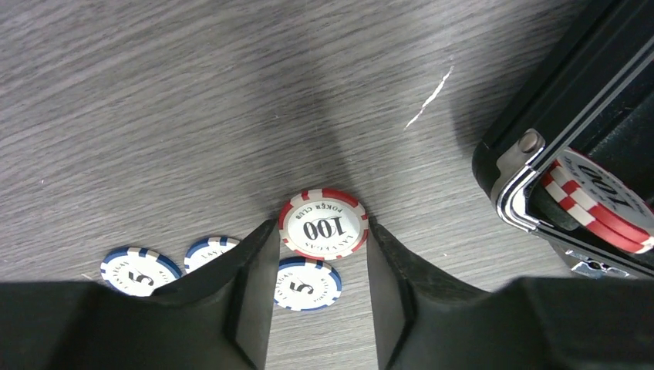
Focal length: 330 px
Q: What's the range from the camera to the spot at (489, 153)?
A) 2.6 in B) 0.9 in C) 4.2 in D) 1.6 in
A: C)
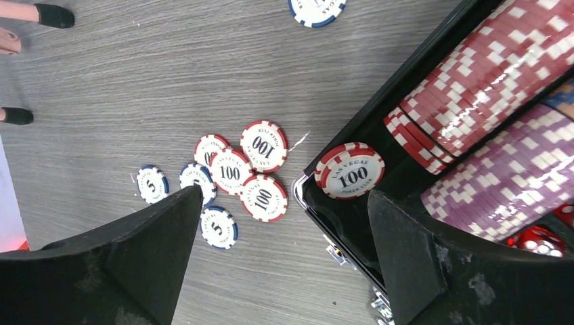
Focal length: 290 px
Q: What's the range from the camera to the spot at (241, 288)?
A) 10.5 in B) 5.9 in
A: A)
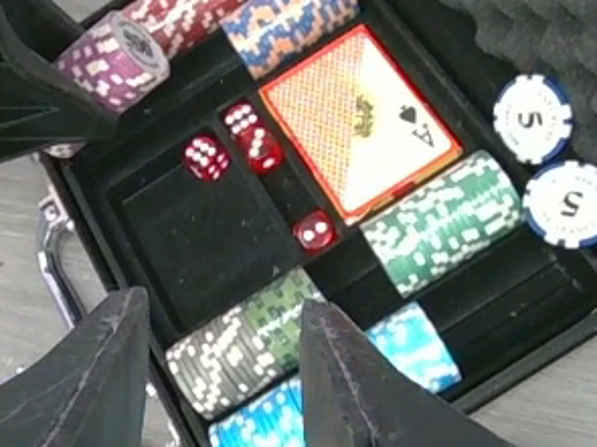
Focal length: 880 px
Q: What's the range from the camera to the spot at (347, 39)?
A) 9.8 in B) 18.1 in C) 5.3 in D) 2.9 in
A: B)
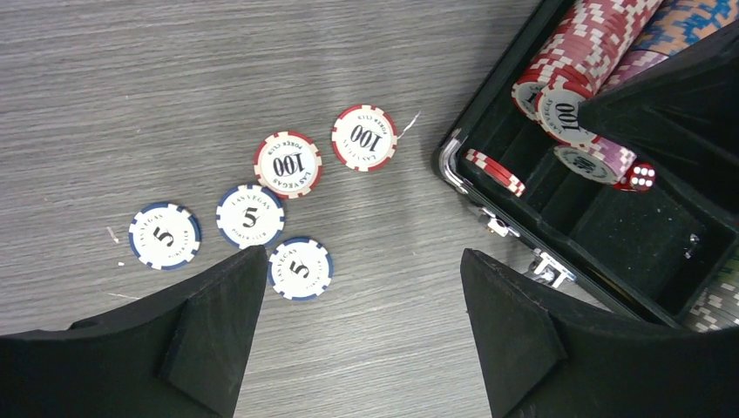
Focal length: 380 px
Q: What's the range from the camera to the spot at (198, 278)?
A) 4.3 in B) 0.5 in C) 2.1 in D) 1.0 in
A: A)
